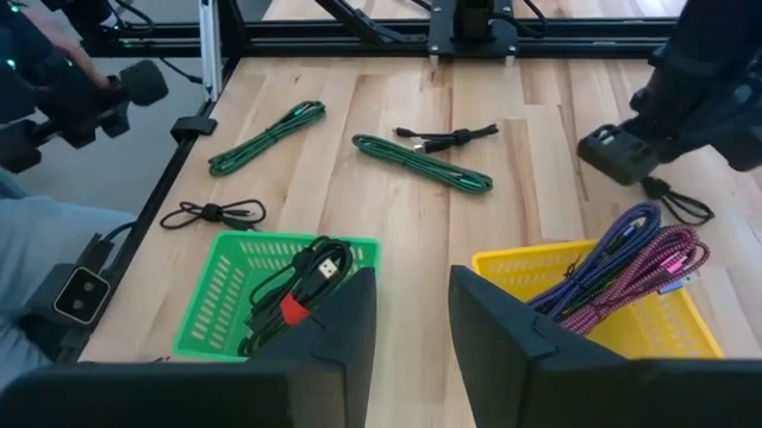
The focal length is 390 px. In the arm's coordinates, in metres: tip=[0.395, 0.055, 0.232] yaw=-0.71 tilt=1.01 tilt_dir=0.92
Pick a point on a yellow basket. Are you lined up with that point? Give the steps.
Yellow basket: at (657, 327)
Spot straight below the gripper: (418, 424)
Error right in the image ~ 0.196 m
Error up in the image ~ 0.065 m
Image right, in the arm's axes = (cos(yaw), sin(yaw)) = (cos(-0.71), sin(-0.71)) = (0.758, -0.652)
Image up, in the arm's axes = (-sin(yaw), cos(yaw)) = (0.652, 0.758)
Move = error right * image right + error up * image up = 0.196 * (0.758, -0.652) + 0.065 * (0.652, 0.758) = (0.191, -0.079) m
Target = tip + move = (0.395, 0.055) + (0.191, -0.079) = (0.586, -0.024) m
Length of the move = sqrt(0.191**2 + (-0.079)**2) = 0.207 m
Lined up (within 0.02 m)? 0.207 >= 0.02, so no
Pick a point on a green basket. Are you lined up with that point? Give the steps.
Green basket: at (250, 255)
Spot straight below the gripper: (418, 424)
Error right in the image ~ -0.153 m
Error up in the image ~ 0.141 m
Image right, in the arm's axes = (cos(yaw), sin(yaw)) = (cos(-0.71), sin(-0.71)) = (0.758, -0.652)
Image up, in the arm's axes = (-sin(yaw), cos(yaw)) = (0.652, 0.758)
Move = error right * image right + error up * image up = -0.153 * (0.758, -0.652) + 0.141 * (0.652, 0.758) = (-0.024, 0.207) m
Target = tip + move = (0.395, 0.055) + (-0.024, 0.207) = (0.371, 0.262) m
Length of the move = sqrt((-0.024)**2 + 0.207**2) = 0.208 m
Lined up (within 0.02 m)? 0.208 >= 0.02, so no
